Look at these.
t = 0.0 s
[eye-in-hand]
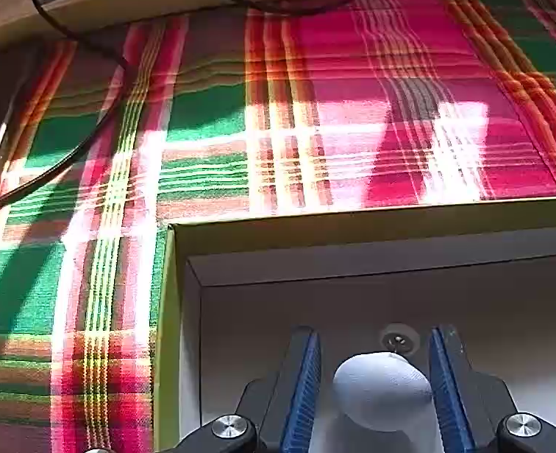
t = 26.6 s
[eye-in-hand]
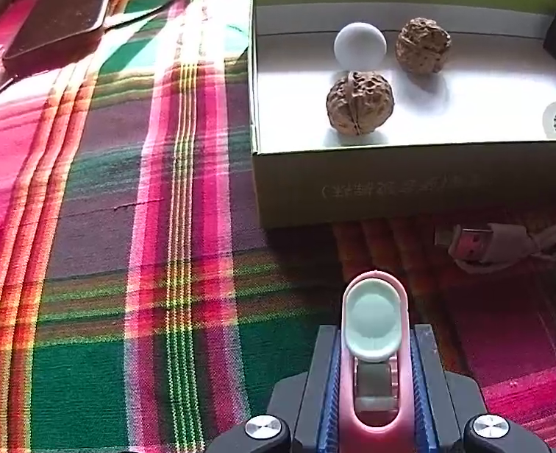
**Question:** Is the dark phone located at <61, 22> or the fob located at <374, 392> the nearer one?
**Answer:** The fob

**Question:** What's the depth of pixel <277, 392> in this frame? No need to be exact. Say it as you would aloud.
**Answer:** Nine centimetres

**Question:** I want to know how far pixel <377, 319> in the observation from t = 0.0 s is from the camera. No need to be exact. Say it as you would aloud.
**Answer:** Fourteen centimetres

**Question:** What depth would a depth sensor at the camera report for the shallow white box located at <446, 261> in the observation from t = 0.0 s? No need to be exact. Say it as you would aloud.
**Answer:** Fourteen centimetres

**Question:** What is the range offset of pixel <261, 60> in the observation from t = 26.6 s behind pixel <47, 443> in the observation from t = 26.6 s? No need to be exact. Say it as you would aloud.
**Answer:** Eleven centimetres

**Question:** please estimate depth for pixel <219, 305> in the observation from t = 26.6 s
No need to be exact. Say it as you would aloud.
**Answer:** Fifteen centimetres

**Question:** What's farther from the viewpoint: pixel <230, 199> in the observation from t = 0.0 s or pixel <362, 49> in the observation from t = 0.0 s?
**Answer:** Pixel <362, 49> in the observation from t = 0.0 s

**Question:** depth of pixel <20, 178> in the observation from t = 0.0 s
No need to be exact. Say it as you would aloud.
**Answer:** Nineteen centimetres

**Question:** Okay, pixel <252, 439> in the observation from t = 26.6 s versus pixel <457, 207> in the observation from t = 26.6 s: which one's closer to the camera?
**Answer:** Pixel <252, 439> in the observation from t = 26.6 s

